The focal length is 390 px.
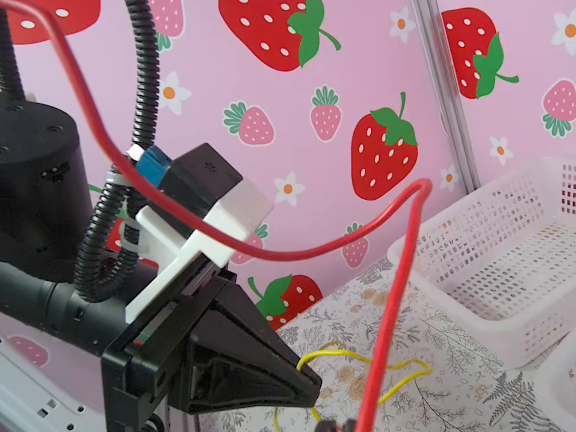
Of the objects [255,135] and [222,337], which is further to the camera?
[255,135]

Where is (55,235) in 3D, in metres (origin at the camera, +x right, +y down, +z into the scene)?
(-0.118, 0.010, 0.218)

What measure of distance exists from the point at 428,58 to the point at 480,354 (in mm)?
585

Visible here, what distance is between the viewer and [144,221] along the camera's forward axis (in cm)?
18.5

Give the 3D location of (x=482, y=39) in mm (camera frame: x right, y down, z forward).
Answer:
(371, -314, 691)

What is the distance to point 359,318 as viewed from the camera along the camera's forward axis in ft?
2.16

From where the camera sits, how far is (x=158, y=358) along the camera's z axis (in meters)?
0.19

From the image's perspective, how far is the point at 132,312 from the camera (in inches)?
8.28

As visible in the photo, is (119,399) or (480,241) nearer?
(119,399)

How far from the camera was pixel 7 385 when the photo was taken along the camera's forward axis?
0.42 meters

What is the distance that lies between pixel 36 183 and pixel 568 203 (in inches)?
28.07

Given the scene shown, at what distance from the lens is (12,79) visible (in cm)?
21.2

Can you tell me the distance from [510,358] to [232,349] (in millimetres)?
371

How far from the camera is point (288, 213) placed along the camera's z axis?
0.78 m

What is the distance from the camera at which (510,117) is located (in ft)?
2.31

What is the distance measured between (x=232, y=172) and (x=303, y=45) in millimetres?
607
